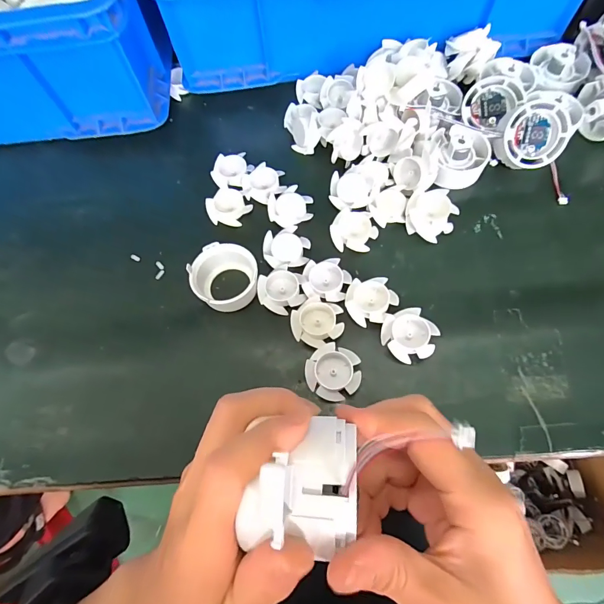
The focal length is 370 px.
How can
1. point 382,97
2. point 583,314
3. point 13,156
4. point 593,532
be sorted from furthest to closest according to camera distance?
1. point 593,532
2. point 13,156
3. point 382,97
4. point 583,314

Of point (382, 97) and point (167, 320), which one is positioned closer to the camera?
point (167, 320)

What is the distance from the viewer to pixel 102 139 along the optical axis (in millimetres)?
387

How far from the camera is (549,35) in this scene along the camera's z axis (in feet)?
1.246

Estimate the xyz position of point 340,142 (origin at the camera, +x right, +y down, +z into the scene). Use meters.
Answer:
(0.036, -0.149, 0.344)

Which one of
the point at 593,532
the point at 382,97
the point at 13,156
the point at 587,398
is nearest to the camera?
the point at 587,398

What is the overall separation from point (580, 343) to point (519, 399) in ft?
0.219

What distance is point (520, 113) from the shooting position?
321 millimetres

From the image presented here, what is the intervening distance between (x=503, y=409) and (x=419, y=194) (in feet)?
0.596

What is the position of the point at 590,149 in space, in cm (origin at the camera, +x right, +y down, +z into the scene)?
(27.8, -14.7, 35.5)

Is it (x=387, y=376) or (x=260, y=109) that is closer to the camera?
(x=387, y=376)

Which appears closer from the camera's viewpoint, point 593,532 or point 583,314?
point 583,314

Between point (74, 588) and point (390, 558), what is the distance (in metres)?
0.178

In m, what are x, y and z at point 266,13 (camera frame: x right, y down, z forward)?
(-0.032, -0.266, 0.341)

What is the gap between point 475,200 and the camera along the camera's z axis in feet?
1.111

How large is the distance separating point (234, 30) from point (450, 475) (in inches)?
16.07

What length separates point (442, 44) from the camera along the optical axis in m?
0.377

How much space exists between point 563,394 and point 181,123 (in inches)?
17.14

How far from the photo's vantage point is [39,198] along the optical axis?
14.64 inches

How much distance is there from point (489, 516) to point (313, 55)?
42.5 centimetres

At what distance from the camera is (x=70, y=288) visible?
0.325m

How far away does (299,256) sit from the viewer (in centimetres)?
31.9

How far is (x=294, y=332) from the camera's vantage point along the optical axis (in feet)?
0.959
